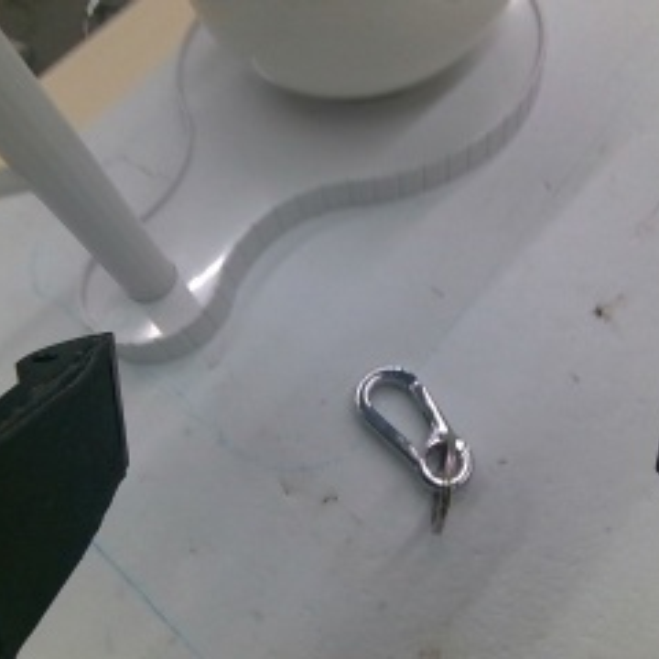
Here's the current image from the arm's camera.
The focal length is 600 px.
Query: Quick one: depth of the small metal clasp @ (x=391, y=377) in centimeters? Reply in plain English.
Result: That's 20.8 cm.
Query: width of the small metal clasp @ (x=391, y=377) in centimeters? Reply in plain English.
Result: That'd be about 2.0 cm.
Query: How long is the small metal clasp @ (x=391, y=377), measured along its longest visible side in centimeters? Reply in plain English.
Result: Estimated 4.7 cm.
